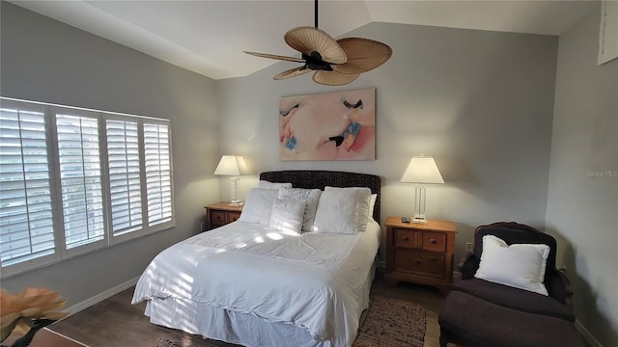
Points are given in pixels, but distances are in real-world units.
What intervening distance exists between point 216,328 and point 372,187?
227 centimetres

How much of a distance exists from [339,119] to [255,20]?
151 cm

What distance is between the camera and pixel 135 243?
3189 mm

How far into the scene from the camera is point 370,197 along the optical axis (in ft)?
10.5

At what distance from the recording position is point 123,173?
299cm

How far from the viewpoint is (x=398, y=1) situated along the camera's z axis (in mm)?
2732

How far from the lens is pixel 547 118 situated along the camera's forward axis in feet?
9.18

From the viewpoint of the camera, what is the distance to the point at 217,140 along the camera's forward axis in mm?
4465

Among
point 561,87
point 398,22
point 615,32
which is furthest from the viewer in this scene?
point 398,22

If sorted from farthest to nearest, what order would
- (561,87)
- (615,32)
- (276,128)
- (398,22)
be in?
(276,128) → (398,22) → (561,87) → (615,32)

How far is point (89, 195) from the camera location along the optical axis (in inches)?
105

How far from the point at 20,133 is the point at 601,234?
4633 millimetres

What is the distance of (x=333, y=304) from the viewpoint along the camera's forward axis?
176 cm

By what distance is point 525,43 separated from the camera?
282 cm

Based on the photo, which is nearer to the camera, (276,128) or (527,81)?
(527,81)

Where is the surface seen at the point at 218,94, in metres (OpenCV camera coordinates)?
(-1.48, -1.29, 4.40)

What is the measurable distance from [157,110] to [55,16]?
1237 mm

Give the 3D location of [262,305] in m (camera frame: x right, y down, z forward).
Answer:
(-0.33, 0.92, 1.87)

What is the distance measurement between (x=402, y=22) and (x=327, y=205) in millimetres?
2359

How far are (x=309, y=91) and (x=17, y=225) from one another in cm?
326

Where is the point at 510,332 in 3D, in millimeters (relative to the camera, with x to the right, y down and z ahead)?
(1252, 988, 1667)

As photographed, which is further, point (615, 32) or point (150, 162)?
point (150, 162)

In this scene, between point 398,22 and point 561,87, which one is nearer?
point 561,87
